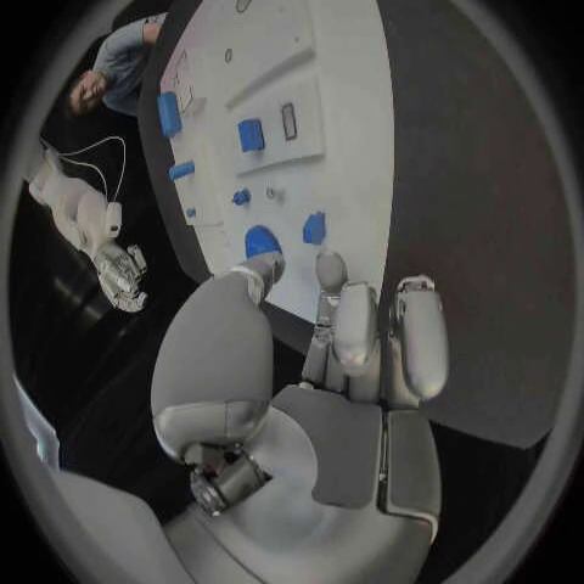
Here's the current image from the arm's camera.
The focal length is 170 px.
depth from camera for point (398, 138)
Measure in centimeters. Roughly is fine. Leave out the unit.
8

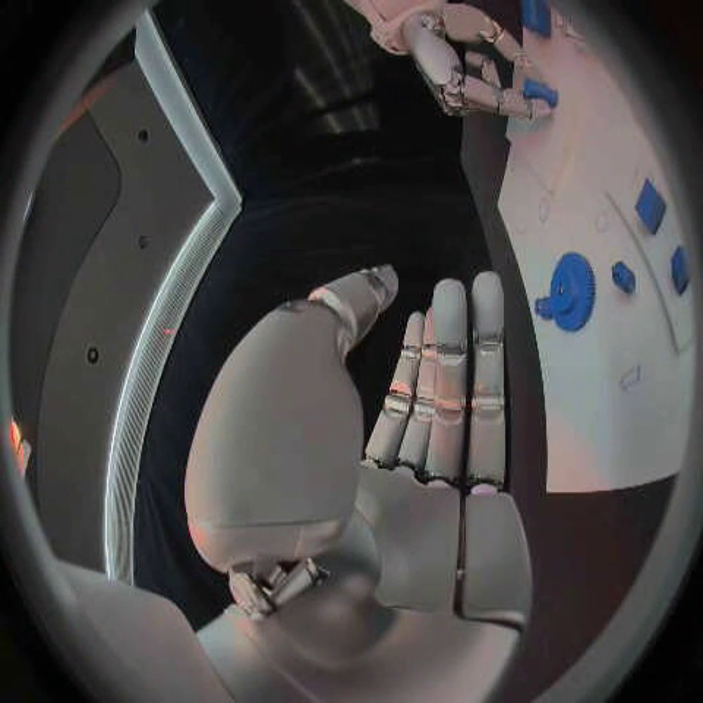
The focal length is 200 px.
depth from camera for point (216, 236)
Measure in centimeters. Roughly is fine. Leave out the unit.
106

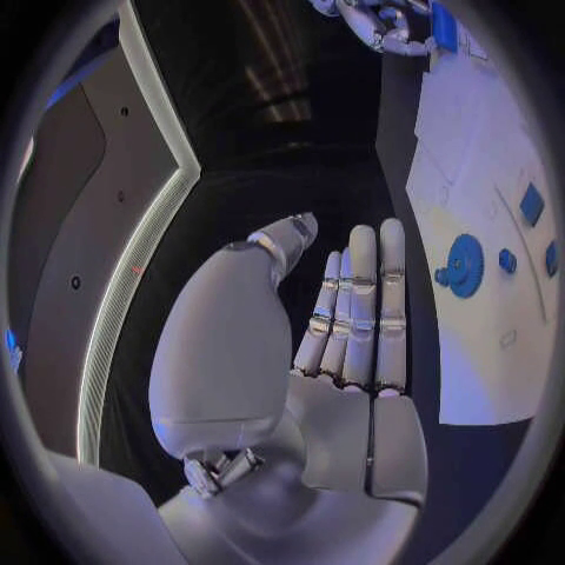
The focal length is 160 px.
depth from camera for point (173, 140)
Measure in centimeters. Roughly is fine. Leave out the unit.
107

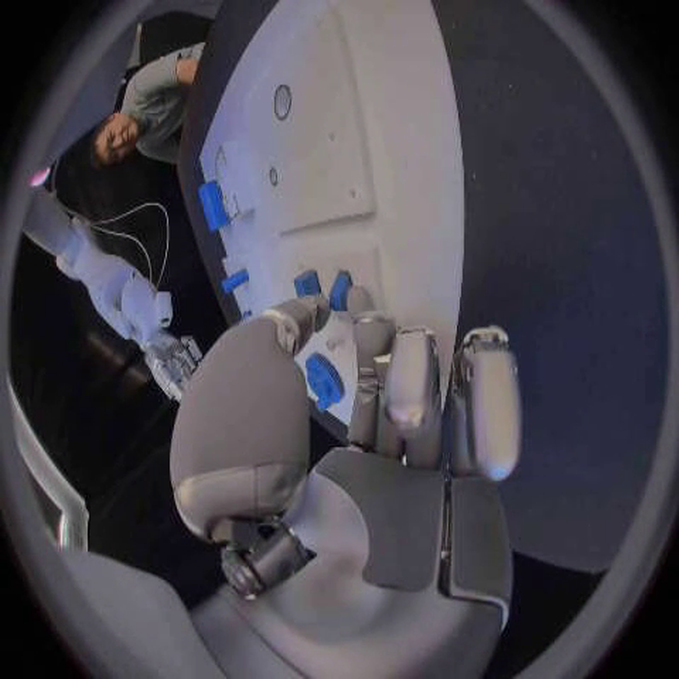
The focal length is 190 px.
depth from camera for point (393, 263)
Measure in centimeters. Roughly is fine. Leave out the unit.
11

